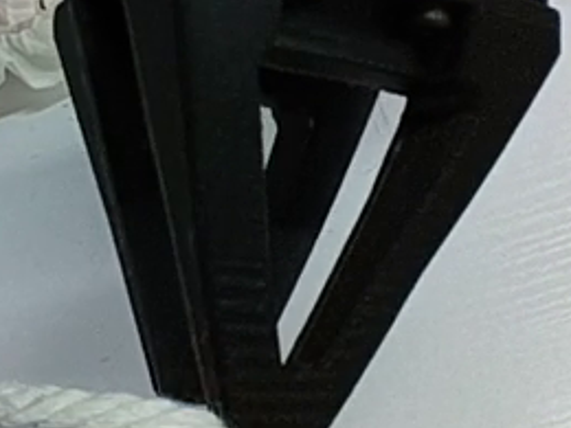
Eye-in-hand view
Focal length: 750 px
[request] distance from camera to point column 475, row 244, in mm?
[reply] 314 millimeters
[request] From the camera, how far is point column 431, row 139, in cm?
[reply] 11.2 centimeters
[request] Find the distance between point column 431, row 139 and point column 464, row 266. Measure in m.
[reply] 0.210 meters
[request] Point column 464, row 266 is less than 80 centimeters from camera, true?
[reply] yes
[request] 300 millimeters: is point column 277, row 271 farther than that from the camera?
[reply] no
